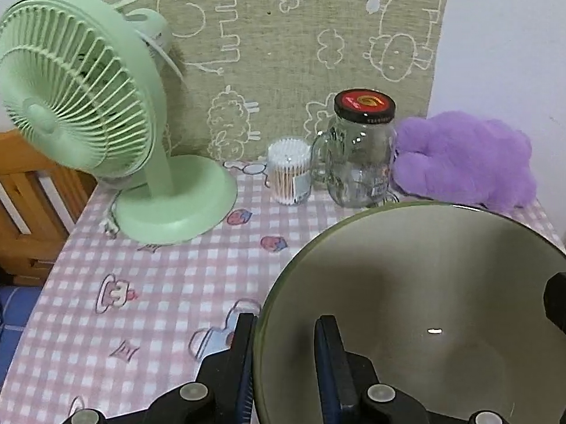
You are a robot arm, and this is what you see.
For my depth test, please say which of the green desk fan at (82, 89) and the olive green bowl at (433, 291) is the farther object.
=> The green desk fan is the more distant one.
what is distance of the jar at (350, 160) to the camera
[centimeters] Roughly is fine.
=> Roughly 41 centimeters from the viewpoint.
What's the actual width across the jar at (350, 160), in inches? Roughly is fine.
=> Roughly 4 inches.
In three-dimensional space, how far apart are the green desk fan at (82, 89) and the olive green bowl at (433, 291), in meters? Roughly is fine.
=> About 0.27 meters, straight-line.
